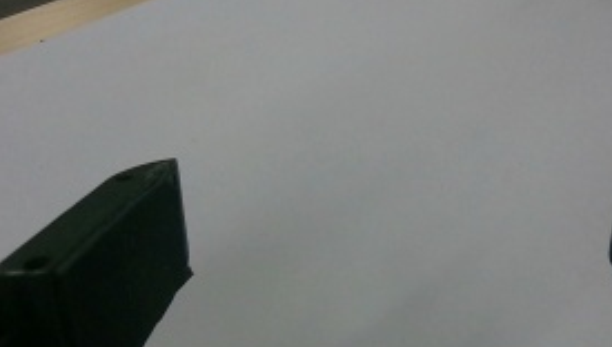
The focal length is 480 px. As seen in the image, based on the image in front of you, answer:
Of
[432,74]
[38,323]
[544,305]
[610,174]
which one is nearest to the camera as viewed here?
[38,323]

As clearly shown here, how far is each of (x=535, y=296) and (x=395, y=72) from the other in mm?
154

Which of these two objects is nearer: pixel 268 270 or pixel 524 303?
pixel 524 303

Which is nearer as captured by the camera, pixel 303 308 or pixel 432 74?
pixel 303 308

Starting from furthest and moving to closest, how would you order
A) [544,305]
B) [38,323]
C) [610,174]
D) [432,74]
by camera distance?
[432,74] > [610,174] > [544,305] > [38,323]

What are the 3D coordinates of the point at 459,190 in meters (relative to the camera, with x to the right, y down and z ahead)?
(0.074, 0.008, 0.226)

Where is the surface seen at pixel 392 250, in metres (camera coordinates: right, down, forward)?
(0.038, 0.033, 0.209)

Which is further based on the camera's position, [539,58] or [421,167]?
[539,58]

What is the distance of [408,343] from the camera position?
182 millimetres

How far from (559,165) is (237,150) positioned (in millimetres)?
165

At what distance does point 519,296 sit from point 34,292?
0.176m

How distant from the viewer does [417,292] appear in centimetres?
19.5

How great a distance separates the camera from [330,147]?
25.2cm

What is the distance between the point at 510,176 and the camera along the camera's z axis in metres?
0.228

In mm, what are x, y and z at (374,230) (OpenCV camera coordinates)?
(31, 25, 216)

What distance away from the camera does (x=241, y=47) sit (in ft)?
1.042

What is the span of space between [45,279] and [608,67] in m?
0.311

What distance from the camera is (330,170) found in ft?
0.793

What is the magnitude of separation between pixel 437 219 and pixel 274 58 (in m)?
0.152

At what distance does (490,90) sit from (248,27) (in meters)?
0.169

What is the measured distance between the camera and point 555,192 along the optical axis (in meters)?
0.219

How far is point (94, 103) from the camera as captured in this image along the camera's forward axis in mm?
291

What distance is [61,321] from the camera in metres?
0.065
